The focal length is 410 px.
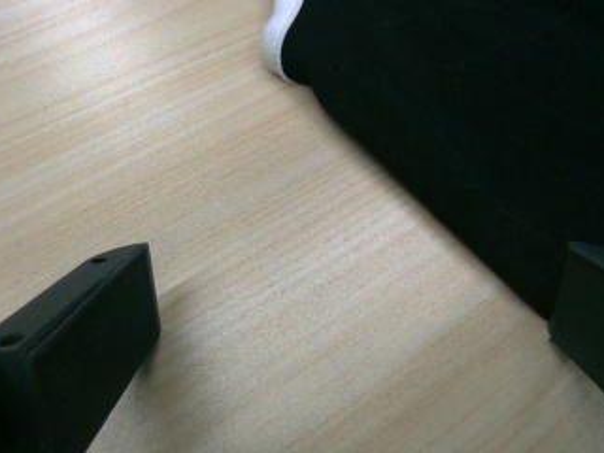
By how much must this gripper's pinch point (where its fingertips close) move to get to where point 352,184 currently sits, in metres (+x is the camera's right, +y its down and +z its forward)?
(0.000, -0.014, 0.008)

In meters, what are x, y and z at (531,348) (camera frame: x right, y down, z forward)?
(0.055, 0.029, 0.096)

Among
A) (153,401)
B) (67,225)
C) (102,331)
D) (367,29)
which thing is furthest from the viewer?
(367,29)

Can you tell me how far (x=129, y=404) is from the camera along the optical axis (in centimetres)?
9.4

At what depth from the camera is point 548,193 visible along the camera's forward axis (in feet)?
0.327

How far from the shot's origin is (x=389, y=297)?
0.103 meters

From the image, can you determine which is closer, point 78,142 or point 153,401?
point 153,401

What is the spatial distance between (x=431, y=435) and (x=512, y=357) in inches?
1.06

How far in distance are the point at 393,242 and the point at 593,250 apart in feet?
0.152

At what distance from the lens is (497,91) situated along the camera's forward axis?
0.134 meters

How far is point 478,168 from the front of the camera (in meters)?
0.119

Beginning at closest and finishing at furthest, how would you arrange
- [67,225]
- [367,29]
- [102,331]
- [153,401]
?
[102,331] → [153,401] → [67,225] → [367,29]

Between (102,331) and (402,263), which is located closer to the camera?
(102,331)

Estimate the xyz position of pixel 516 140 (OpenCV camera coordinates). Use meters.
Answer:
(0.067, -0.027, 0.124)

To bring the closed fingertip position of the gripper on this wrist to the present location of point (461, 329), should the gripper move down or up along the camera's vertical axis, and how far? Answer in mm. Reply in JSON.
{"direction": "down", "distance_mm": 23}

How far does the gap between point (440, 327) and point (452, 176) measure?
1.75 inches

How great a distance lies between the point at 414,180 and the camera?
11.9 centimetres

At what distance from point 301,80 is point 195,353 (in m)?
0.092

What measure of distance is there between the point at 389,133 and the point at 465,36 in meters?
0.055

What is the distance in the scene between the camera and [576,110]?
0.129 m

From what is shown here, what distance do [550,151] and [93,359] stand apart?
130 millimetres

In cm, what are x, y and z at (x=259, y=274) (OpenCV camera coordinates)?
(-1.1, 1.3, 10.8)

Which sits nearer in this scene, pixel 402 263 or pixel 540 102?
pixel 402 263

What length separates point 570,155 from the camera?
121mm

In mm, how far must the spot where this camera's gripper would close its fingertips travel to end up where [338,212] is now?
9

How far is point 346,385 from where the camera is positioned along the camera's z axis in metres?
0.094

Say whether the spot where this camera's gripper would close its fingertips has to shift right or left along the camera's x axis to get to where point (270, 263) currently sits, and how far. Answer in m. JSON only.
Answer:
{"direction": "left", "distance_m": 0.023}
